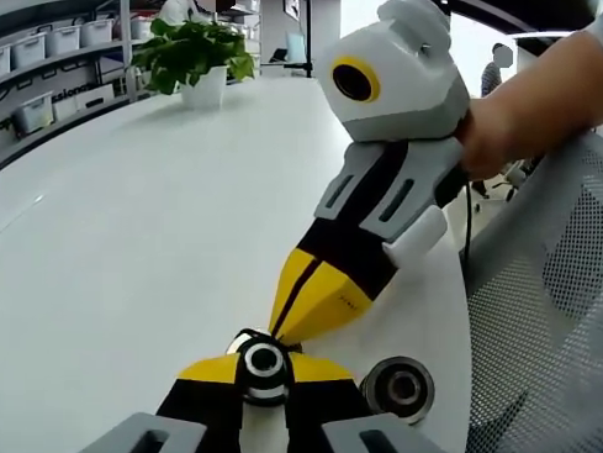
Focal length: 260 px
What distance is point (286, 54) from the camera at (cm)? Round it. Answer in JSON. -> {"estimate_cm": 170}
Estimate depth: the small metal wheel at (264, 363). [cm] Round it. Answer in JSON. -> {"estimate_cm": 12}
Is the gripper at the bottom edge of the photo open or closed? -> It is partly open, with its yellow tips on either side of a round metal part.
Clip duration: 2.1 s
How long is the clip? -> The clip is 2.1 s long.
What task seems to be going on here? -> Small round metal parts on a white table are being handled with grippers.
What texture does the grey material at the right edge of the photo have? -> A mesh with small holes
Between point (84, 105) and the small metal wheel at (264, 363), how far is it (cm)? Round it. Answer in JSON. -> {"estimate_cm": 258}
